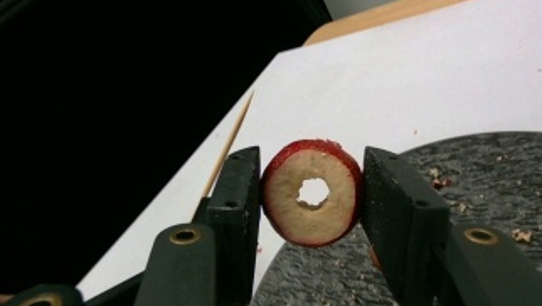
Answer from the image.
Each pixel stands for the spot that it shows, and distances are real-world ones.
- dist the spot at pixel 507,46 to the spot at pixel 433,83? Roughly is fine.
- 0.06m
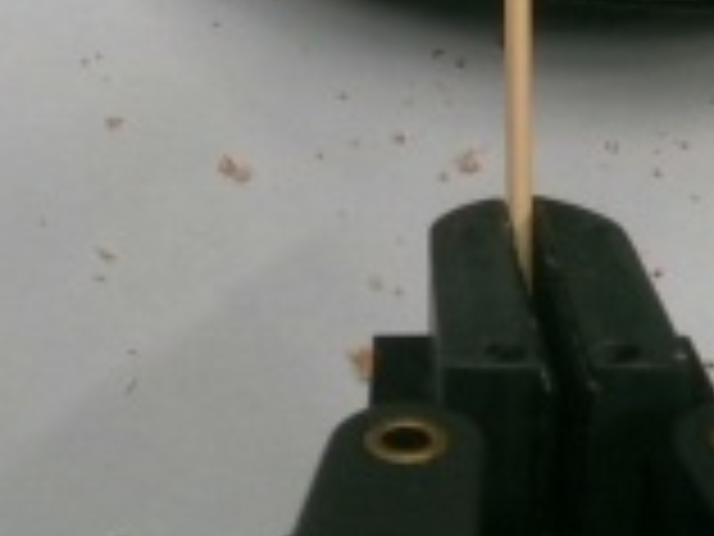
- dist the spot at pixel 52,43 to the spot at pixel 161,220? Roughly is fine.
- 0.04m
